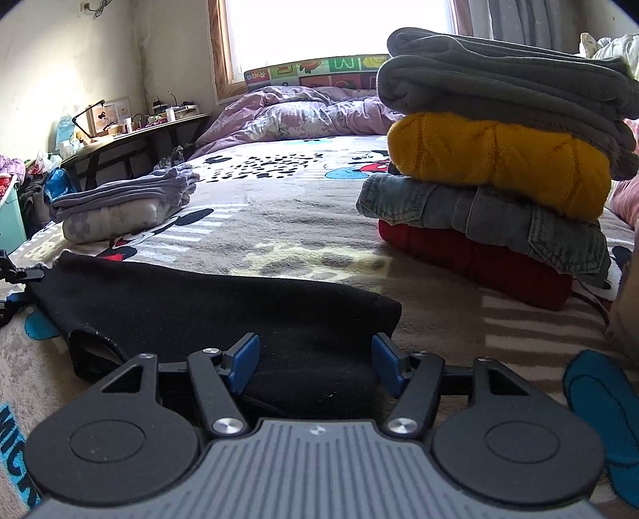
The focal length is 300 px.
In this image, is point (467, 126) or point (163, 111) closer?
point (467, 126)

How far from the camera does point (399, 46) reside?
209 mm

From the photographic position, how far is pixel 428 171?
8.34 inches

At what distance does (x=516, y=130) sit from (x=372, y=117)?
3.635 feet

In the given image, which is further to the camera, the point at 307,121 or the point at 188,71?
the point at 188,71

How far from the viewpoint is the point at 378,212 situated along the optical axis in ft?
0.843

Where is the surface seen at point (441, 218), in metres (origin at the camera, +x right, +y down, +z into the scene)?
(0.098, -0.040, 0.217)

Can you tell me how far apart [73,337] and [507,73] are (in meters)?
0.357

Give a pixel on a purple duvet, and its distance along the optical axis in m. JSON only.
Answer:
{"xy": [304, 116], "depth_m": 1.216}

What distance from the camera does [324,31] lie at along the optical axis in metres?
1.313

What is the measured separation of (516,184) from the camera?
16.8cm

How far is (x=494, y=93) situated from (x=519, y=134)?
41mm

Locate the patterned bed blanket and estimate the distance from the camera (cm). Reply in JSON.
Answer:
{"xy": [288, 224], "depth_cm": 36.0}

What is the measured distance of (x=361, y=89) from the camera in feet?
4.474

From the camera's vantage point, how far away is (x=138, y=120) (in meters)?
1.604

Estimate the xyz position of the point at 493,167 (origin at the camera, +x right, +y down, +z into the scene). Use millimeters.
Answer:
(125, -72, 174)

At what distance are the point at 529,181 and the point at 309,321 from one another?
6.89 inches

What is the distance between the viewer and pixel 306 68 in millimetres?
1386

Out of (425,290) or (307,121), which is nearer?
(425,290)

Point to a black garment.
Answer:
[208, 304]
